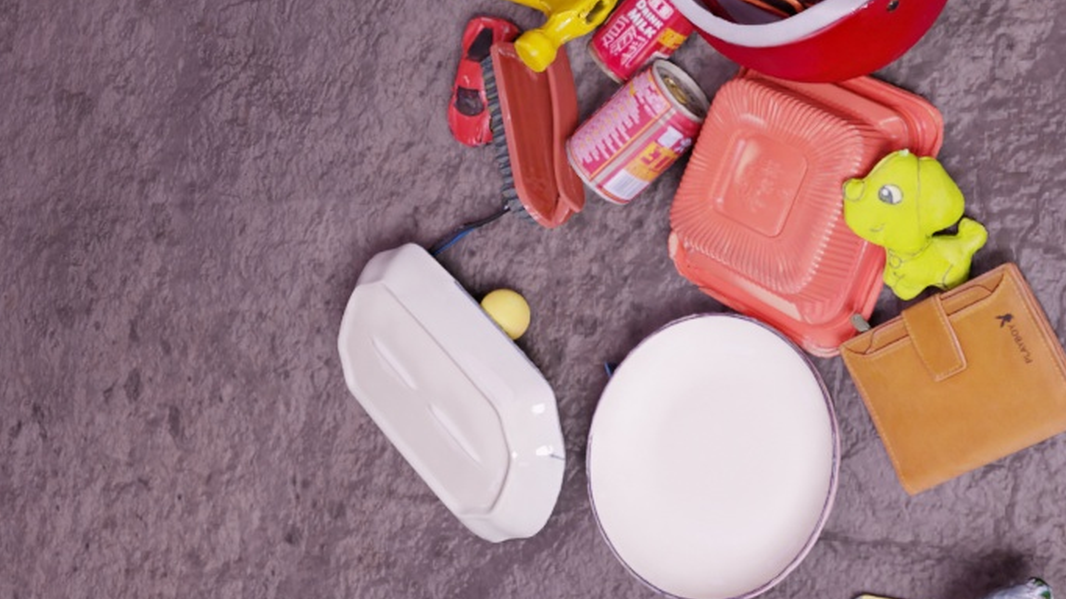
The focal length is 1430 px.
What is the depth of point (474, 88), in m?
1.143
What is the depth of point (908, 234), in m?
0.892
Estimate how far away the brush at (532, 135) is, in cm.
109.6
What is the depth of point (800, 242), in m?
0.924
